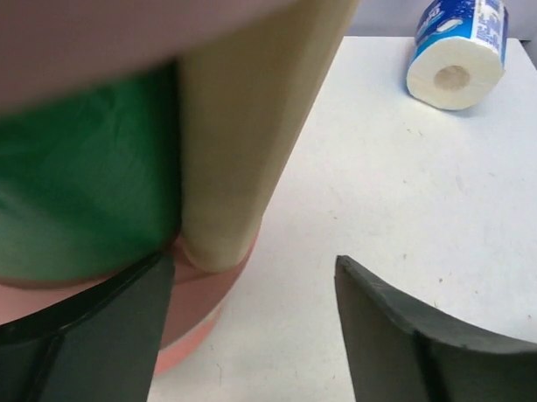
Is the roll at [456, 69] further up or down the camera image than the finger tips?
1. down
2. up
2
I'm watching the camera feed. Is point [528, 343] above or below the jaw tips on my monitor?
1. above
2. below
2
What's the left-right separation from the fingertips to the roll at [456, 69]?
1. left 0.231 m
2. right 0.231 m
2
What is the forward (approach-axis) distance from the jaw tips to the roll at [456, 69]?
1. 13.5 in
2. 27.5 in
1
